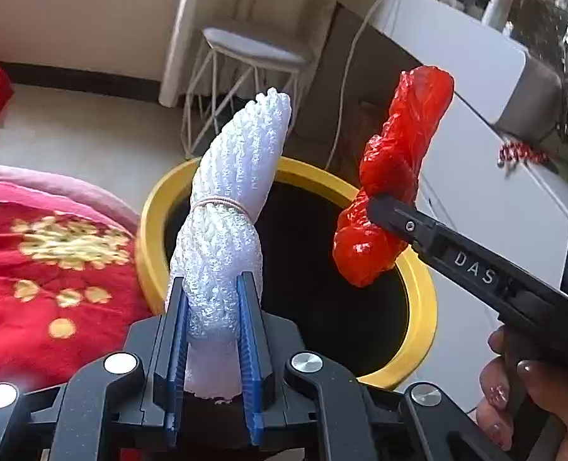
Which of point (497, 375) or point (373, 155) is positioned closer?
point (497, 375)

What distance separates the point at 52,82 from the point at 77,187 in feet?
4.30

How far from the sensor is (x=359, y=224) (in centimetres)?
24.2

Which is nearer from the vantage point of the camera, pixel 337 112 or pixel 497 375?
pixel 497 375

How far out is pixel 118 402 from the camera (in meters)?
0.07

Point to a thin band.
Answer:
(235, 204)

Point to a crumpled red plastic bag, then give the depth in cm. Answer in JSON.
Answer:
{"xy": [393, 176], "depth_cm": 23.0}

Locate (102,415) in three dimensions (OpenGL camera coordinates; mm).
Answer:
(-31, -35, -60)

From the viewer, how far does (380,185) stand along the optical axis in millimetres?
233

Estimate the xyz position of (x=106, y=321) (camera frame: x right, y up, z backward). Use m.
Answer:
(-0.118, -0.064, -0.239)

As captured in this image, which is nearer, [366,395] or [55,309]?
[366,395]

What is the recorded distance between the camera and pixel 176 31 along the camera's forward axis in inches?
40.50

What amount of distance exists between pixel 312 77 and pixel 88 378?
1450mm

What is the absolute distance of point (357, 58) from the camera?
4.378ft

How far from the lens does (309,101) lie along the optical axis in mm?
1450

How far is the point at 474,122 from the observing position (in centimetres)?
60.1

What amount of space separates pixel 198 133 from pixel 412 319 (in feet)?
3.56

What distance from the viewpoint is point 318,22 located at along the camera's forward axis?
1.23 m

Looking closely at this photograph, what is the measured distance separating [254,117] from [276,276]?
321 mm
